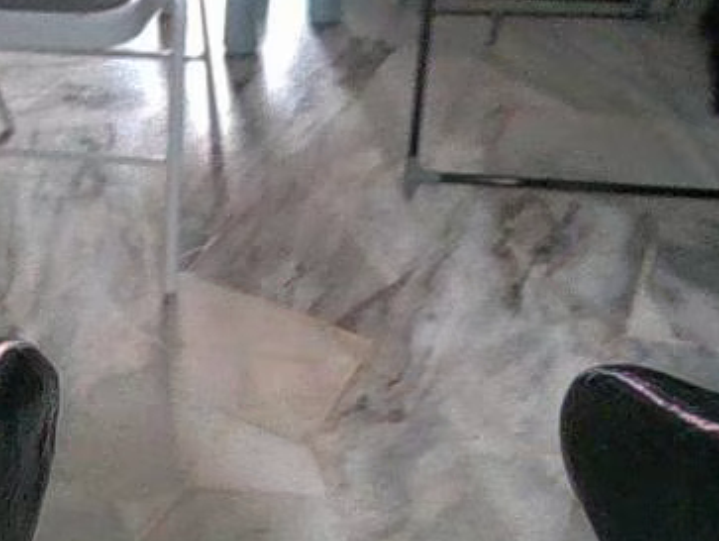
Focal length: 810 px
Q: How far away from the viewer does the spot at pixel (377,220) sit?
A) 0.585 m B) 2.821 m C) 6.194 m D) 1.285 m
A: D)
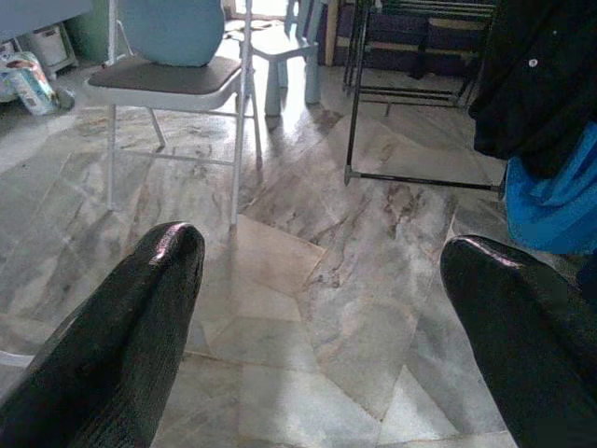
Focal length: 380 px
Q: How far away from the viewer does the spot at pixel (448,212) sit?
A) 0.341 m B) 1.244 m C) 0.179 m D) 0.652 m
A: B)
